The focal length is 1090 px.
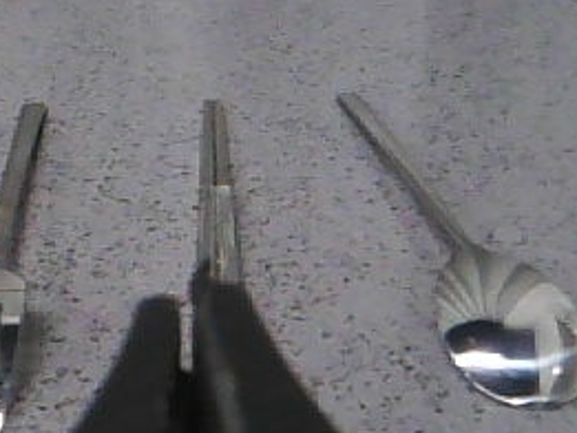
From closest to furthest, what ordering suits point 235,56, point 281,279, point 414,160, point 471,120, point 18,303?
point 18,303 < point 281,279 < point 414,160 < point 471,120 < point 235,56

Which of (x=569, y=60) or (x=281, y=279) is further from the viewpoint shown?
(x=569, y=60)

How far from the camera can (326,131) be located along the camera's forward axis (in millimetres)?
401

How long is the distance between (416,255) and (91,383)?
0.353 ft

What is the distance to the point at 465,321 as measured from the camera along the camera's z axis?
0.953ft

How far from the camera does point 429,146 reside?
393 mm

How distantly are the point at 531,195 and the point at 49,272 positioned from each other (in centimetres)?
15.6

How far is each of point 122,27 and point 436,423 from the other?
0.28m

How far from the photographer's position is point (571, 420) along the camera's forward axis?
0.27m

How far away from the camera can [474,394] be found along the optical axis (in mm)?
276

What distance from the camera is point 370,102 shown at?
42.5 cm

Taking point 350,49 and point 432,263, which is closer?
point 432,263

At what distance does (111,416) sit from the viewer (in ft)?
0.29

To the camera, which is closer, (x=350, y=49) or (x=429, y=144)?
(x=429, y=144)

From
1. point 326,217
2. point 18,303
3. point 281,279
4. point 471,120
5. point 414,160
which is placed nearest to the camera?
point 18,303

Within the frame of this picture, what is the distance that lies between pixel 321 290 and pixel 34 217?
0.10 meters

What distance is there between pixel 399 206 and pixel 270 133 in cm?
6.6

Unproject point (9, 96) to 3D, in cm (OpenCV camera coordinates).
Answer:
(-11.0, -4.7, 42.1)

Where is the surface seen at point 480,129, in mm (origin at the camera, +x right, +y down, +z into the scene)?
(70, -32, 407)

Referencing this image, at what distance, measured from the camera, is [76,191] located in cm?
35.5

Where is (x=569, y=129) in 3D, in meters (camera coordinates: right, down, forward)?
(0.102, -0.033, 0.410)

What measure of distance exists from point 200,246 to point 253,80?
13.0 centimetres

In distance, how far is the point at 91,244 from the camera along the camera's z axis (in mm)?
327
